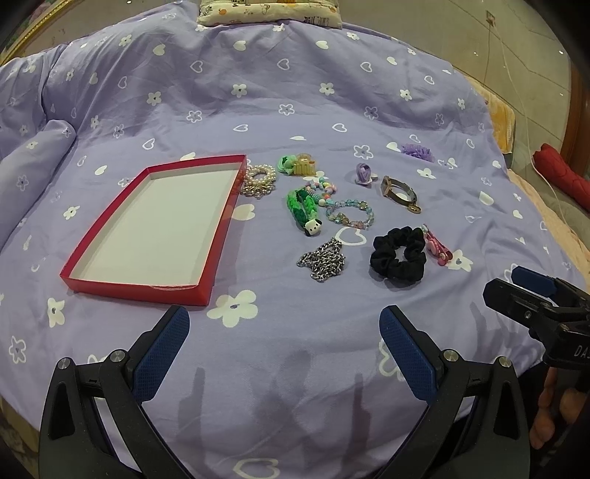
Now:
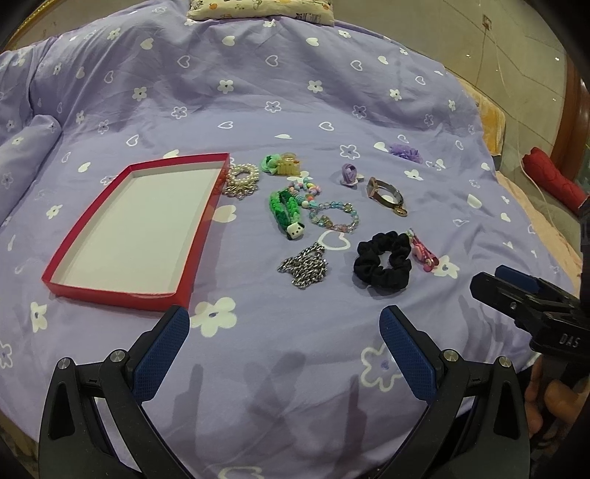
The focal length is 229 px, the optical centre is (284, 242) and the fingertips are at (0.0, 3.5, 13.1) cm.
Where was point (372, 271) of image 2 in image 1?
[388, 264]
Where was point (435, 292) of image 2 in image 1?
[449, 284]
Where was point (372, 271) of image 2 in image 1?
[389, 264]
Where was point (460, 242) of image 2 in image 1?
[473, 237]
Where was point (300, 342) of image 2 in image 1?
[318, 332]
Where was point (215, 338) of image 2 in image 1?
[236, 328]
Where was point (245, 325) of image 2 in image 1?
[265, 316]
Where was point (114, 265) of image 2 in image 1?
[134, 261]
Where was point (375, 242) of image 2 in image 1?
[390, 236]
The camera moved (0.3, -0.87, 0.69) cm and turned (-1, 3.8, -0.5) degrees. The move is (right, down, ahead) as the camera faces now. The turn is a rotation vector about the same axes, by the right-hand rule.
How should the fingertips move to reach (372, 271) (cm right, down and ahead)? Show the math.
Same point in image 1: (388, 264)
Lens distortion: small
Without the rotation = (388, 264) rotated by (1, -3.8, 0.5) degrees = (370, 260)
Parallax in y = 260 - 271 = -11 px
Pixels from centre = 260 - 242 = 18 px
Depth = (focal length × move down - pixels from centre × move ahead) / parallax = (229 × (-0.87) - 18 × 0.69) / (-11) = (-199.23 - 12.42) / (-11) = -211.65 / (-11) = 19.2 cm
Right of the camera ≈ 7.8 cm
Down from the camera ≈ 2.6 cm
Offset = (right, down, depth) - fingertips = (7.8, 2.6, 19.2) - (0.0, 3.5, 13.1) = (7.8, -0.9, 6.1) cm
Between the fingers? no
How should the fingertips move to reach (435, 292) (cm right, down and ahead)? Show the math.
Same point in image 1: (449, 284)
Lens distortion: too large to triangulate
Depth ≈ 18.7 cm
Right of the camera ≈ 15.0 cm
Down from the camera ≈ 4.9 cm
Offset = (right, down, depth) - fingertips = (15.0, 4.9, 18.7) - (0.0, 3.5, 13.1) = (15.0, 1.4, 5.6) cm
Between the fingers? no
